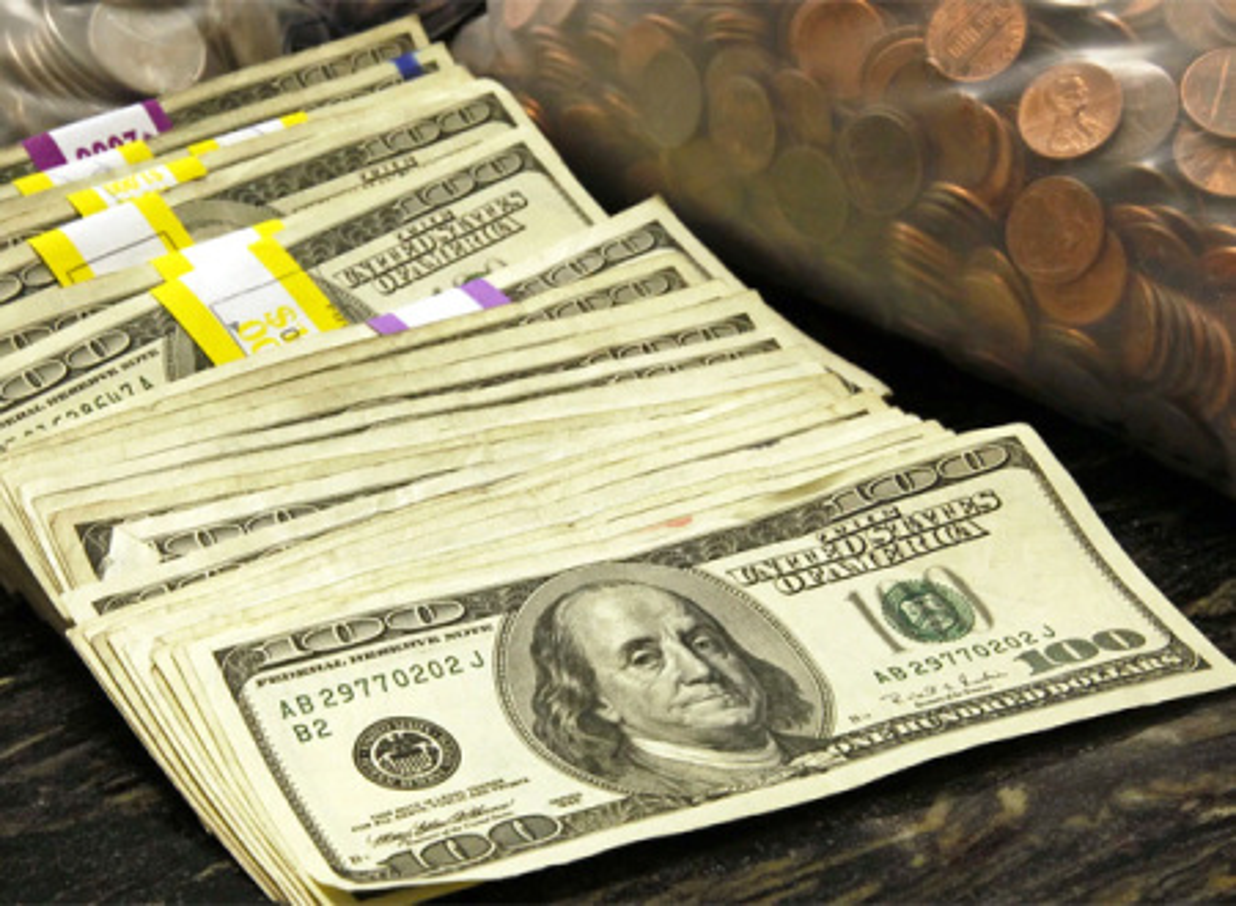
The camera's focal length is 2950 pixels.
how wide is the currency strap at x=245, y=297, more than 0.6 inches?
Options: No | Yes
Yes
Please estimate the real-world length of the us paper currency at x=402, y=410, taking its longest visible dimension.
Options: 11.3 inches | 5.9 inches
5.9 inches
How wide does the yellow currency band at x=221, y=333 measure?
1.2 inches
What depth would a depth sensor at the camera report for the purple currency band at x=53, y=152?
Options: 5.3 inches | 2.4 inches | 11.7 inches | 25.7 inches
25.7 inches
